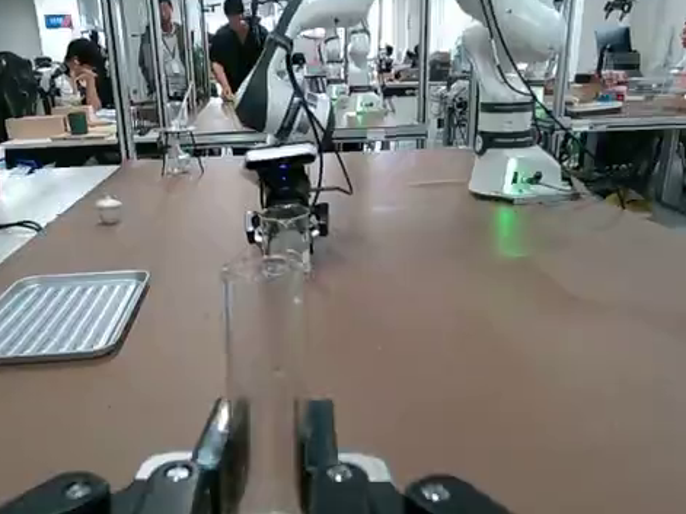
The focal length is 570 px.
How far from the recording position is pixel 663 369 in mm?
601

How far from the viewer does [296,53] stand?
971 mm

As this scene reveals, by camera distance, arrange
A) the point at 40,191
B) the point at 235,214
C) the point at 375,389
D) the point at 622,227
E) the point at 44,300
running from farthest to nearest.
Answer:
the point at 40,191 → the point at 235,214 → the point at 622,227 → the point at 44,300 → the point at 375,389

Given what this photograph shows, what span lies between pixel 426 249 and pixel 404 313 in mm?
255

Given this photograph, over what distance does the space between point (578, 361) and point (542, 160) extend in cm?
76.2

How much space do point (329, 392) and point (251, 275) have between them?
17.53 inches

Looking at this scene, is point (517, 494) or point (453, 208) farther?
point (453, 208)

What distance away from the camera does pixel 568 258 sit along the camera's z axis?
3.009 ft

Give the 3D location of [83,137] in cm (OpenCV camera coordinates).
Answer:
(-114.7, -52.9, 241.2)

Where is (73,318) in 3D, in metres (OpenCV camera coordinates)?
(-0.347, 0.079, 0.705)

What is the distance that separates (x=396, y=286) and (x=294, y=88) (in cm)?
40.1

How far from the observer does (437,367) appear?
606 millimetres

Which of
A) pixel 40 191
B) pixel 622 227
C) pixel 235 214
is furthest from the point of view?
pixel 40 191

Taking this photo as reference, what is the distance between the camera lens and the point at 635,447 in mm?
485

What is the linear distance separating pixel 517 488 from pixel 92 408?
0.39 meters

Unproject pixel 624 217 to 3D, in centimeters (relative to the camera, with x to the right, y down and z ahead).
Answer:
(54.4, -7.7, 112.8)

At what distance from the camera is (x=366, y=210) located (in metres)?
1.20

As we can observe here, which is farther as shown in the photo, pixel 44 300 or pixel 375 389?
pixel 44 300

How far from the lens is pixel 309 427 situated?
13.2 centimetres

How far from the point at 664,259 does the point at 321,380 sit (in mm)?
626

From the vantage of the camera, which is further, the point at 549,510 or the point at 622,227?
the point at 622,227

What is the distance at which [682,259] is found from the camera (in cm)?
90.5

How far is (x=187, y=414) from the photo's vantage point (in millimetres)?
525
